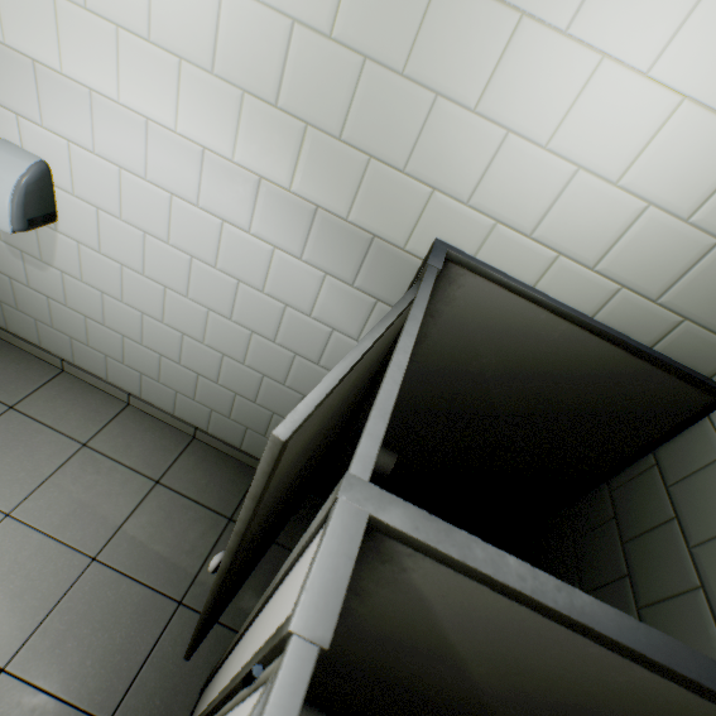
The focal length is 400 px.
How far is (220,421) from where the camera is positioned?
8.45 feet

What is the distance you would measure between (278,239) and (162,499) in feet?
5.62

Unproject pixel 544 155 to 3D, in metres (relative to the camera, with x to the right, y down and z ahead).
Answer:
(0.59, -0.64, 1.30)

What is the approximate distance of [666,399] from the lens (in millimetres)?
1535

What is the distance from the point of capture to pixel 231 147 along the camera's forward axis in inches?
61.4

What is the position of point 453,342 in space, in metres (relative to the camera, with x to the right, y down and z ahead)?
(0.39, -0.06, 1.65)

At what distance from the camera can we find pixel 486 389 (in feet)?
5.70

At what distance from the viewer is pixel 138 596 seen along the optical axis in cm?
201

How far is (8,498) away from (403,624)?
7.73 feet

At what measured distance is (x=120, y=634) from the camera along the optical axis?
188 centimetres

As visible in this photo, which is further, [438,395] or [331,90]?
[438,395]

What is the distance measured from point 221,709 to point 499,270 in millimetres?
1457

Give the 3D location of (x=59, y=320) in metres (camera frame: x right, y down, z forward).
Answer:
(-1.83, -0.23, 2.45)

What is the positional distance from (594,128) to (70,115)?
197 centimetres

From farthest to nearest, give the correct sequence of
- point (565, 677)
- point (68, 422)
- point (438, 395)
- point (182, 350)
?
1. point (68, 422)
2. point (182, 350)
3. point (438, 395)
4. point (565, 677)

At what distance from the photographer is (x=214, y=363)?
2.28 m

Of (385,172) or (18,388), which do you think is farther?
(18,388)

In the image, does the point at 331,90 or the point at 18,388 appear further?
the point at 18,388

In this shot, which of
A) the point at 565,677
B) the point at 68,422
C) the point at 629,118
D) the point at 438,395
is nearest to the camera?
the point at 565,677

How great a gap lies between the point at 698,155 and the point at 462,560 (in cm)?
135

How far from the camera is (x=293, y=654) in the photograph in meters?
0.44

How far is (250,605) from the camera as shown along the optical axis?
2.16m

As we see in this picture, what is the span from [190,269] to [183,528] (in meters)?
1.48
